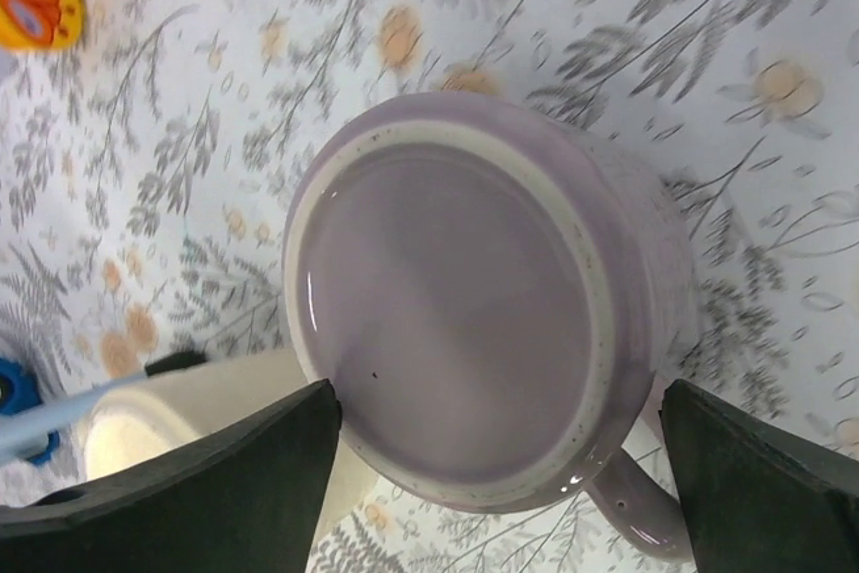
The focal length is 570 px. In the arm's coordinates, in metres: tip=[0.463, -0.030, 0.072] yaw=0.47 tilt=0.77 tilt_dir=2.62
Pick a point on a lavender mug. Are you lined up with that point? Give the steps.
Lavender mug: at (490, 301)
Spot straight below the gripper: (498, 391)
Error right in the picture ≈ 0.010 m
Error up in the picture ≈ 0.030 m
Picture right, in the arm's axes = (cos(yaw), sin(yaw)) = (cos(0.47), sin(0.47)) = (0.892, 0.453)
Picture up, in the arm's axes = (-sin(yaw), cos(yaw)) = (-0.453, 0.892)
Move = error right × picture right + error up × picture up = 0.010 × (0.892, 0.453) + 0.030 × (-0.453, 0.892) = (-0.005, 0.031) m
Target = tip + move = (0.463, -0.030) + (-0.005, 0.031) = (0.458, 0.001) m
Distance to move = √((-0.005)² + 0.031²) = 0.031 m
Lined up (within 0.02 m)? 0.031 ≥ 0.02, so no
